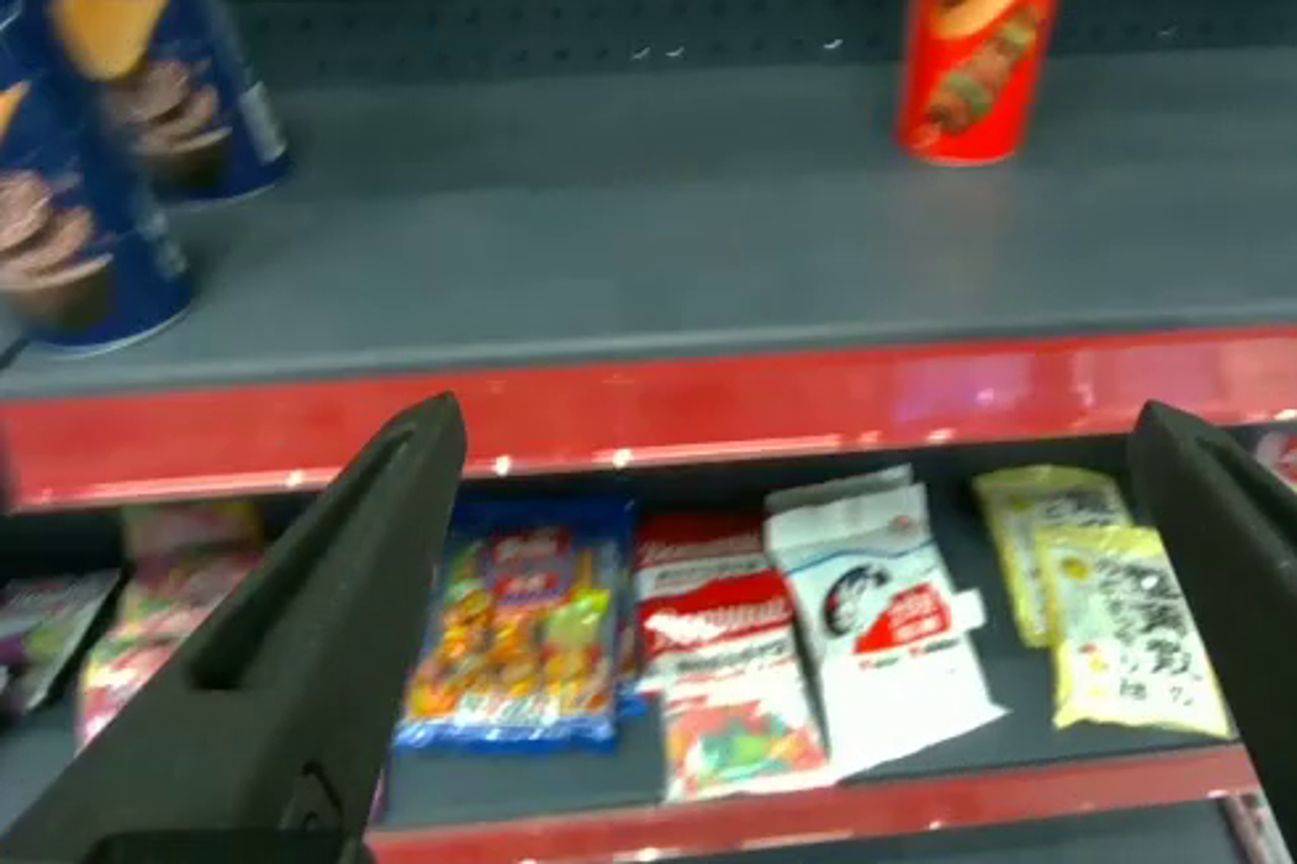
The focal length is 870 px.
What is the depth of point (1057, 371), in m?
0.354
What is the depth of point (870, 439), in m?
0.358
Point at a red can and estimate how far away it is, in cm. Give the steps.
Pixel: (983, 17)
Endpoints: (904, 62), (1038, 73)
Apparent span = √((1038 - 904)² + (73 - 62)²) = 134 px
True span ≈ 6.7 cm
Distance = focal length · true span / apparent span = 870 · 6.7 / 134 = 43.5 cm
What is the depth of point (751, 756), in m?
0.648
